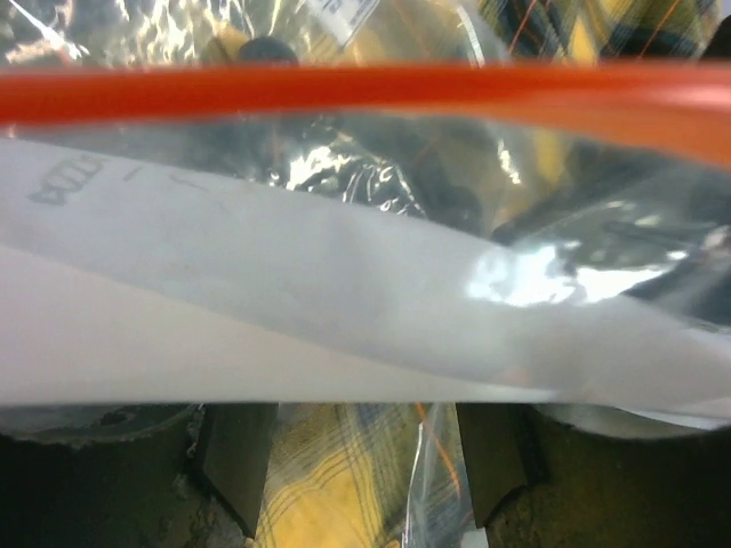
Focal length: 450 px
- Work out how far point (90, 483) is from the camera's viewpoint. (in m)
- 0.049 meters
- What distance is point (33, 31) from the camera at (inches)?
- 4.3 inches
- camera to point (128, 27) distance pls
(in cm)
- 12.2 centimeters
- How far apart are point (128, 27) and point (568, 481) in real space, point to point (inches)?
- 5.8 inches
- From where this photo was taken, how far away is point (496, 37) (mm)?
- 264 millimeters
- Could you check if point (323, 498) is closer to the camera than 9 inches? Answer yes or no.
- yes
